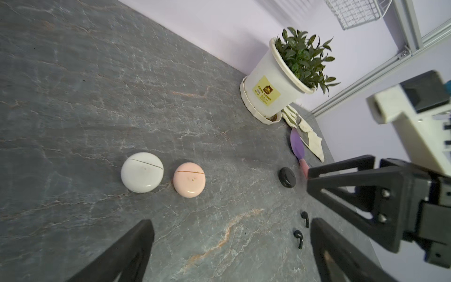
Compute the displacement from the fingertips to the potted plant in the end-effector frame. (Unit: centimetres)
The hand-frame displacement from the fingertips to the potted plant is 13.5 cm right, 5.3 cm up and 31.0 cm forward.
